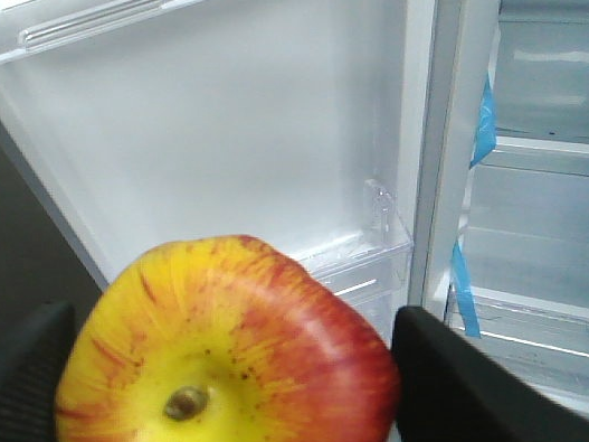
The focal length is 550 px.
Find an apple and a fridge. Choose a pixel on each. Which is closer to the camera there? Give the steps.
Apple: pixel (221, 374), depth ~ 9.8 cm
Fridge: pixel (380, 116), depth ~ 50.8 cm
Compare the depths: 9.8 < 50.8
Closer: apple
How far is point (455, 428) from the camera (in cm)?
8.5
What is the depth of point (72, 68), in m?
0.396
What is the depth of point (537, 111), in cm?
110.0
